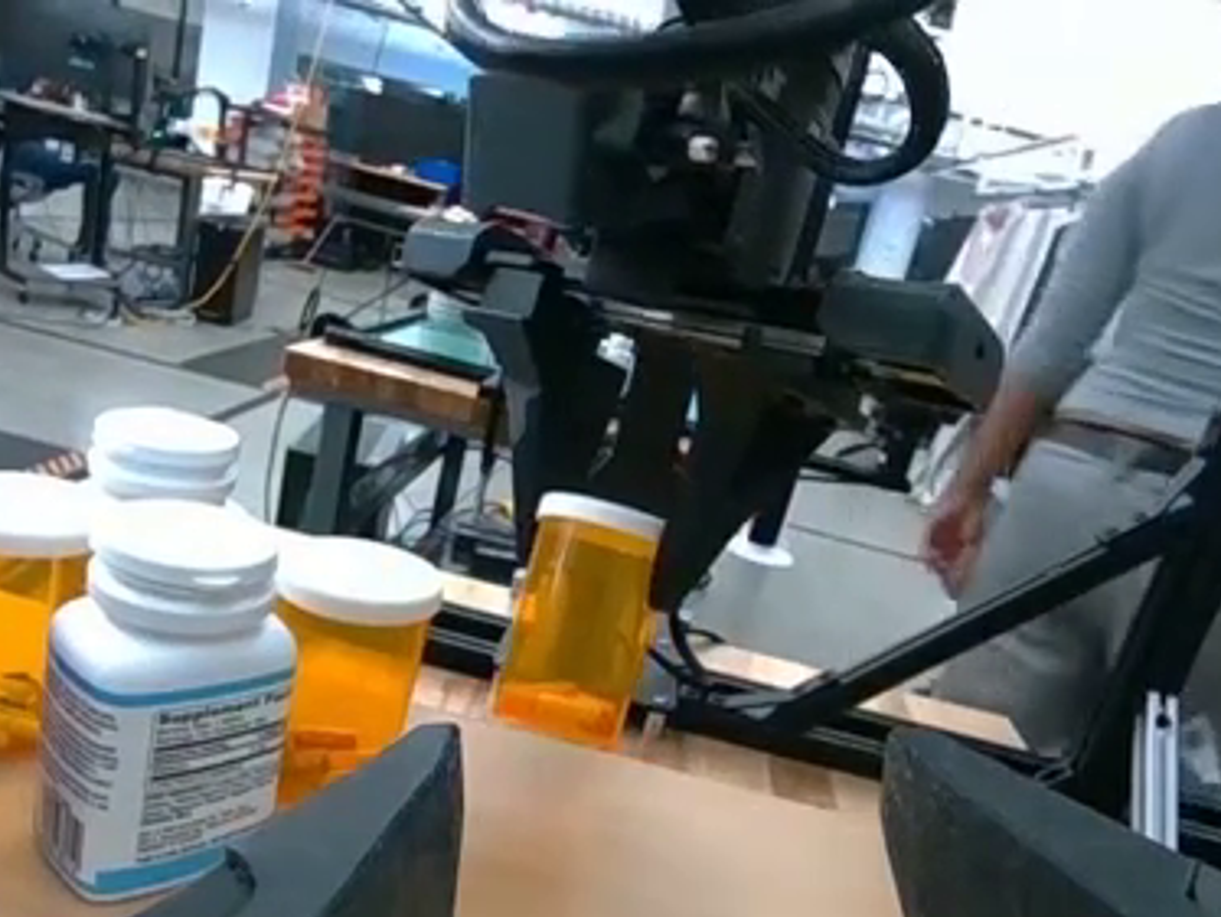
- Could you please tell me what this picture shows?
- The picture shows orange and white bottles with white caps on a table in a workshop-like room, with a dark robotic gripper behind them and a person standing to the right.
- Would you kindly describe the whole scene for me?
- Several bottles with white caps, some see-through orange and some white, are grouped mostly on the left side of a table, and two dark gripper fingers reach in from the bottom edge. Another dark robotic gripper hangs over the table beside one of the orange bottles, and a person in a grey top stands on the right. Behind them is a cluttered workspace with desks, cables and equipment.
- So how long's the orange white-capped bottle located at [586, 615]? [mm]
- roughly 70 millimeters
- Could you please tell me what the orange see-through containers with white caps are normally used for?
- They are normally used for holding prescription pills.
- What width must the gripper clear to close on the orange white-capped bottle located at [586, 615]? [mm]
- roughly 40 millimeters
